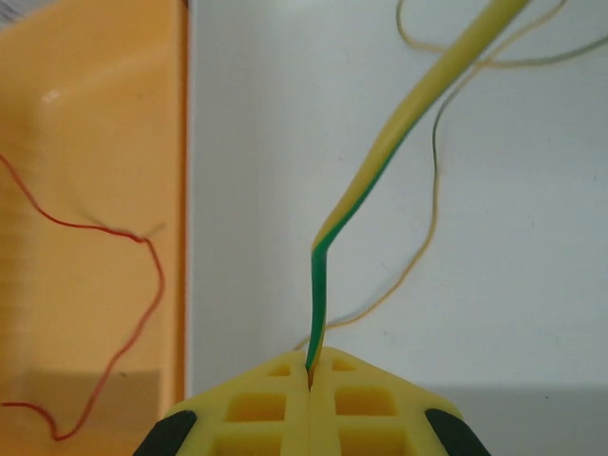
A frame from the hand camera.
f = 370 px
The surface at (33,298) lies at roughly 33 cm from the camera.
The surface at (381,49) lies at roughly 25 cm from the camera.
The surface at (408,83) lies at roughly 24 cm from the camera.
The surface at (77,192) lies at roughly 34 cm from the camera.
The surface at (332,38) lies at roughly 27 cm from the camera.
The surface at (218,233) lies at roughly 21 cm from the camera.
